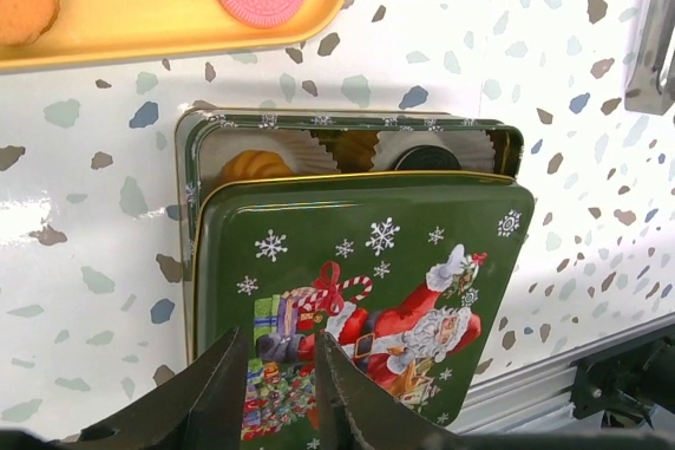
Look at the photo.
Compared with the yellow tray @ <117, 17>, the orange cookie @ <7, 10> sits to the left in the photo.
Which way the orange cookie @ <7, 10> moves to reach the pink cookie @ <262, 1>, left or right in the image: right.
